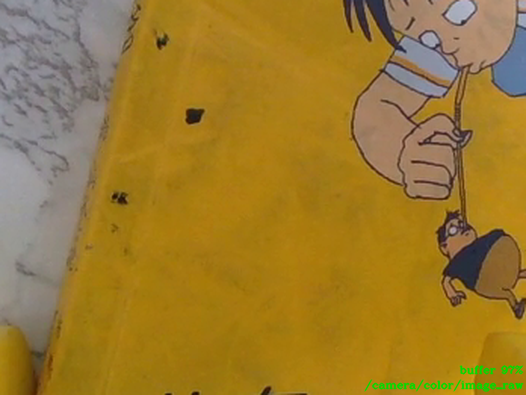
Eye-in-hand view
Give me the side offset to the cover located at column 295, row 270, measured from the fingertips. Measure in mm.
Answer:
Approximately 7 mm right.
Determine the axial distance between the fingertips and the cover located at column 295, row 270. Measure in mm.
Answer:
That'd be 6 mm.
